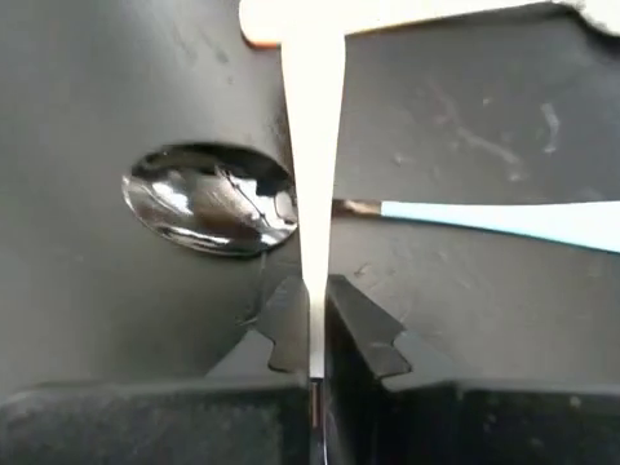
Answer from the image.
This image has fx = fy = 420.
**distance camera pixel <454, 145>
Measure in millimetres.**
145 mm

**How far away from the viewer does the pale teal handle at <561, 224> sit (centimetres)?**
14.4 cm

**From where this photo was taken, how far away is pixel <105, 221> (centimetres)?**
12.8 cm

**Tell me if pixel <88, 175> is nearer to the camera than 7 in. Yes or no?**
Yes

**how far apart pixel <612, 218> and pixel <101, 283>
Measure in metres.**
0.169 m

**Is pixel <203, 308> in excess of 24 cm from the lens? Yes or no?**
No

